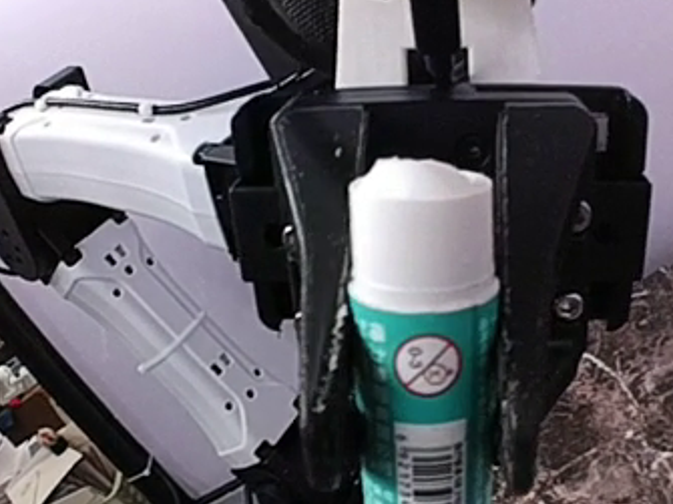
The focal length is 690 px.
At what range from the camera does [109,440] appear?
2.404 feet

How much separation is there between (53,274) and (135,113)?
149mm

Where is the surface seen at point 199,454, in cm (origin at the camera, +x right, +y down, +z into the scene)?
(-15.8, 23.0, 75.5)

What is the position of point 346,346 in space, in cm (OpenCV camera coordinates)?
(0.2, 1.4, 10.5)

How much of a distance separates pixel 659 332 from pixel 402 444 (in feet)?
1.73

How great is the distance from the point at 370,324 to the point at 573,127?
0.217 feet

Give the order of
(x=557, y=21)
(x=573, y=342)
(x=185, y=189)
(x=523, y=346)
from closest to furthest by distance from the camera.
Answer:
(x=523, y=346) → (x=573, y=342) → (x=185, y=189) → (x=557, y=21)

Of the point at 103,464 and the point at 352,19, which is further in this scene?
the point at 103,464

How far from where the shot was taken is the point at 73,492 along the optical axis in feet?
2.40

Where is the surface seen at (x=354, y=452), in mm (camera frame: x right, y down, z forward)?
(3, 32, 108)

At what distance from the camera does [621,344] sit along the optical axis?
1.881ft

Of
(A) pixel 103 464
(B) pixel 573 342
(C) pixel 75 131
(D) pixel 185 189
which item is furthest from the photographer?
(A) pixel 103 464

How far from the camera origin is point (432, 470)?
10.4 cm

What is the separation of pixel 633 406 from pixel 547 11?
0.36 meters

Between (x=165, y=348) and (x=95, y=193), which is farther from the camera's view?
(x=165, y=348)

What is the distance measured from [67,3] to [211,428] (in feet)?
1.35

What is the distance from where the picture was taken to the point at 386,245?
9.7 cm

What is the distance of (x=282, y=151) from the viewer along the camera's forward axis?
139 millimetres

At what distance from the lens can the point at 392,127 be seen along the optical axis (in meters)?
0.15

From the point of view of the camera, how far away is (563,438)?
1.705 feet

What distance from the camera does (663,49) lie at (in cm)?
60.1

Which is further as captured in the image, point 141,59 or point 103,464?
point 103,464

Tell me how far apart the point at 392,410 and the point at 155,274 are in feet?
1.31
